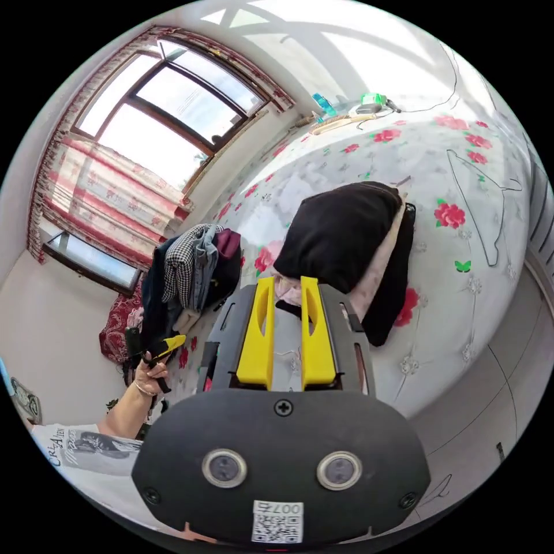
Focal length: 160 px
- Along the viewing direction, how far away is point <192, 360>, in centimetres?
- Approximately 77.3 cm.
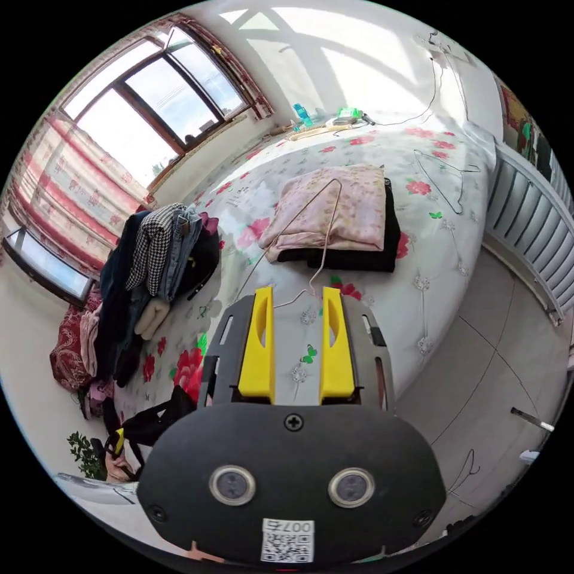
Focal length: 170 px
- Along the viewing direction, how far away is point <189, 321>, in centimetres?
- Approximately 58.7 cm.
